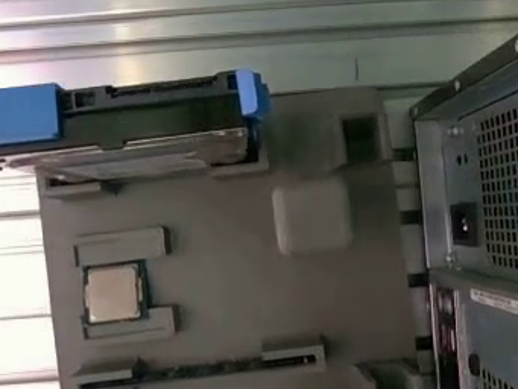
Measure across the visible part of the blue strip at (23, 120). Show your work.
Real size ≈ 2.1 cm
Endpoints: (20, 86), (25, 142)
Size in the image = √((25 − 20)² + (142 − 86)²) = 56 px
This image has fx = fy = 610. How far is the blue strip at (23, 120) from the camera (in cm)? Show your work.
Depth = focal length × real size ÷ size in the image = 610 × 2.1 ÷ 56 = 22.9 cm
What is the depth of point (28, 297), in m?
0.372
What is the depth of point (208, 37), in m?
0.383
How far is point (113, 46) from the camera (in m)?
0.381
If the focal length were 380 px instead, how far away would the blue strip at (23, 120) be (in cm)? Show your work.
Depth = focal length × real size ÷ size in the image = 380 × 2.1 ÷ 56 = 14.2 cm
